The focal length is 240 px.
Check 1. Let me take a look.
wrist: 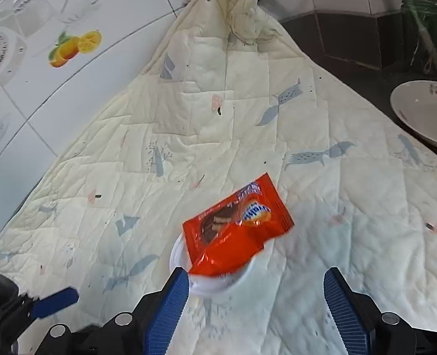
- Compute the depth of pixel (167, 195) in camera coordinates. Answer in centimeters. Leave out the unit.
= 35
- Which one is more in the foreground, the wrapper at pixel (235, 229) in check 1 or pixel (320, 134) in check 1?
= wrapper at pixel (235, 229) in check 1
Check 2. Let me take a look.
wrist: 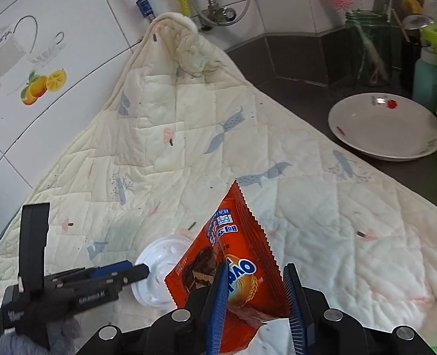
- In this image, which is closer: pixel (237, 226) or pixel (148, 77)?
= pixel (237, 226)
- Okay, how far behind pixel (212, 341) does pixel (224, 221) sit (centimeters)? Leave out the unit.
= 7
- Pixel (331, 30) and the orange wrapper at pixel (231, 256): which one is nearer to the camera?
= orange wrapper at pixel (231, 256)
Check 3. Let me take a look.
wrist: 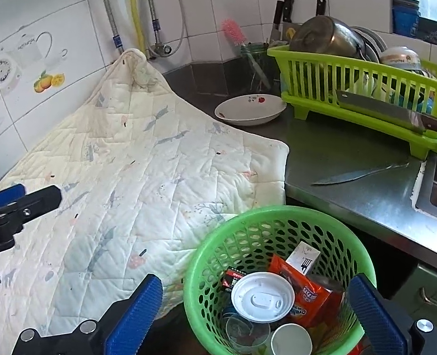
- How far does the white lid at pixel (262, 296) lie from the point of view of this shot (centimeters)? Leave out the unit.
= 34
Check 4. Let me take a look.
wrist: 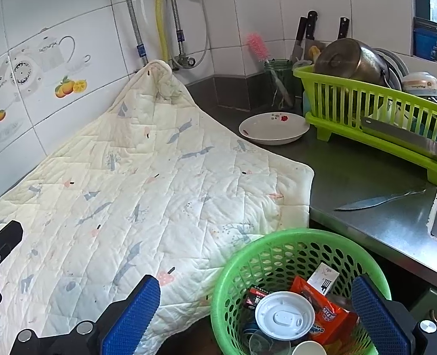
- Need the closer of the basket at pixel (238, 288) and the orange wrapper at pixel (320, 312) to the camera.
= orange wrapper
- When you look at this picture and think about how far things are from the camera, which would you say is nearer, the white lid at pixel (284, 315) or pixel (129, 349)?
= pixel (129, 349)
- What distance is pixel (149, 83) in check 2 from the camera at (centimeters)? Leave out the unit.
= 34
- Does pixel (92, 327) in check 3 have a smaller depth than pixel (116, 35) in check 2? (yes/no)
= Yes.
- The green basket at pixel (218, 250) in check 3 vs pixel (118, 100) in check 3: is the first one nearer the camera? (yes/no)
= Yes.
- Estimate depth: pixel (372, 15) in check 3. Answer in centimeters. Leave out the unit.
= 50
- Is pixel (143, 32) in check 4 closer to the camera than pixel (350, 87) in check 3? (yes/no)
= No.
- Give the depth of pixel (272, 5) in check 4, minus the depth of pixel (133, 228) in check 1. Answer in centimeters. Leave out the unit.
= 37
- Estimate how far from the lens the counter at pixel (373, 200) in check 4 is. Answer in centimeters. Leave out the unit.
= 37
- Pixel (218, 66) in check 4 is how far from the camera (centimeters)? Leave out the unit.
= 84
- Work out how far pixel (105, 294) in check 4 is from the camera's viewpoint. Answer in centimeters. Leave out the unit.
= 32
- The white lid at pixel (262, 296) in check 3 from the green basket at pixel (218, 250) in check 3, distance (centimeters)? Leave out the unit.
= 10
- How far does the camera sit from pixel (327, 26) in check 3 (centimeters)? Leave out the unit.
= 41
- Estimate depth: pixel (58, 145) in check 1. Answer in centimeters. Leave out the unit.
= 39
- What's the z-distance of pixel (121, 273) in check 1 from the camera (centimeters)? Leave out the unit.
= 29
